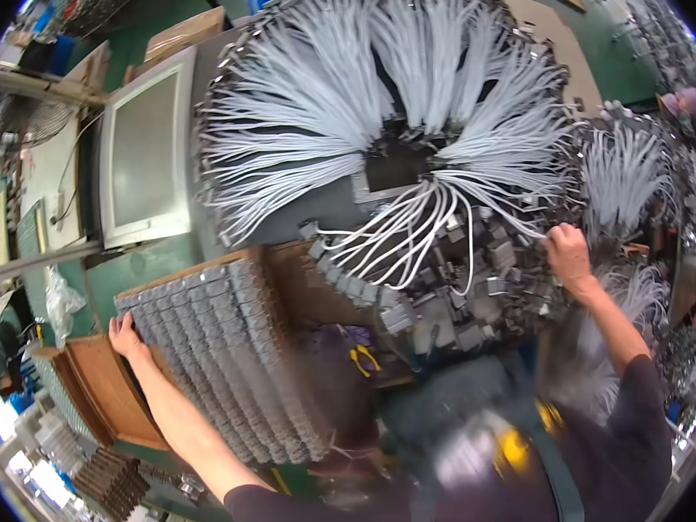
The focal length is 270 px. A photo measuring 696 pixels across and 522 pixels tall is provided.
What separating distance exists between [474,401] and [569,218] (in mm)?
507

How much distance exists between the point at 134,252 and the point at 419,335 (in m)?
0.742

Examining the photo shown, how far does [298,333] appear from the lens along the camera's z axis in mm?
551

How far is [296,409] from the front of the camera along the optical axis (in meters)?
0.473

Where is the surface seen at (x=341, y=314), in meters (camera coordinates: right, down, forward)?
(-0.015, 0.118, 0.589)

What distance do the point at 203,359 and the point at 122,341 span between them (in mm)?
197

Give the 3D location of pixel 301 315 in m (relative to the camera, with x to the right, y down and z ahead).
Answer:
(-0.100, 0.118, 0.567)

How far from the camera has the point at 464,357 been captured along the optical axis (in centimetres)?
55.7

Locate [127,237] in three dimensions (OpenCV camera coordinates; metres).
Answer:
(-0.623, -0.063, 0.564)

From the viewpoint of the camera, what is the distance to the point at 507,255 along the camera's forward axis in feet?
1.556

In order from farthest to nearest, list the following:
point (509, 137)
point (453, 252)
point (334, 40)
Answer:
point (453, 252)
point (509, 137)
point (334, 40)

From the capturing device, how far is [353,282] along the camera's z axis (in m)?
0.473

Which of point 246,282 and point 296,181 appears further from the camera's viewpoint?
point 296,181

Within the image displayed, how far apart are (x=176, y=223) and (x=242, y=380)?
1.308ft

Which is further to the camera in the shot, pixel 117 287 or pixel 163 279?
pixel 117 287

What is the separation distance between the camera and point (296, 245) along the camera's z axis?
0.557m

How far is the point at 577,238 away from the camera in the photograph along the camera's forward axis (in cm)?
34.5

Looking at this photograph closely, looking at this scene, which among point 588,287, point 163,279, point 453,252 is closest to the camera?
point 588,287

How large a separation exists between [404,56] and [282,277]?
0.507 metres

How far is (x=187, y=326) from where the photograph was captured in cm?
43.4

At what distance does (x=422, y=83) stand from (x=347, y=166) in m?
0.226

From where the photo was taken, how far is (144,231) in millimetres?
561

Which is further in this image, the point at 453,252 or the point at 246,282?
the point at 453,252
